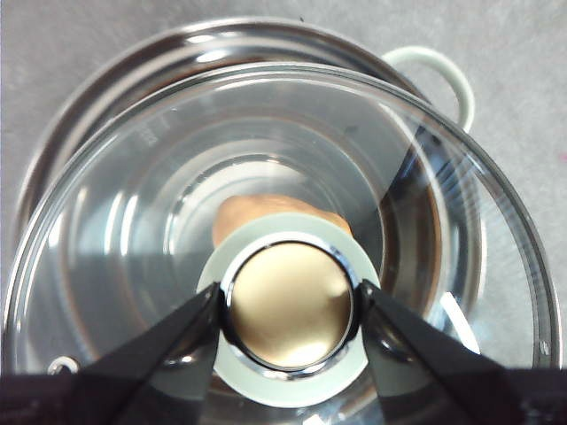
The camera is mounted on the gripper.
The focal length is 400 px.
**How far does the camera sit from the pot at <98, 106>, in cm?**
20.2 cm

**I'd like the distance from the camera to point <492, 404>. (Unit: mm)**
61 mm

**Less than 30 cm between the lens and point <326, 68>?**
yes

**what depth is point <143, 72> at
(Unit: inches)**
8.0 in

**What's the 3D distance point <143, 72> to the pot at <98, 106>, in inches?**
1.1 in

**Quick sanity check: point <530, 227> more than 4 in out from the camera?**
yes

